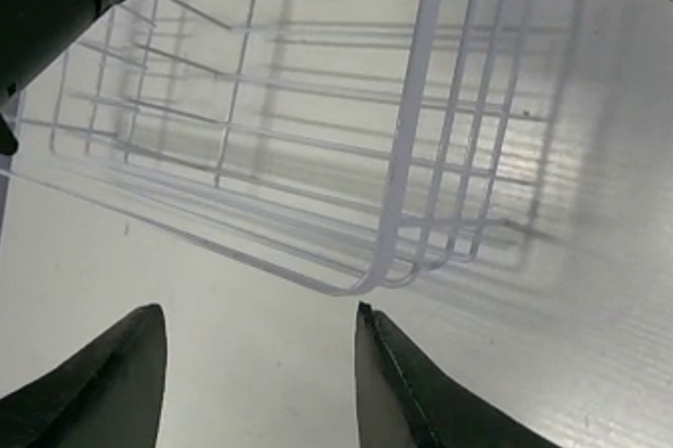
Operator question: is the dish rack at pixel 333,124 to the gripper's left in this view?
Nope.
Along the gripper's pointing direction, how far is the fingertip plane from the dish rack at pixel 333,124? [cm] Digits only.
26.3
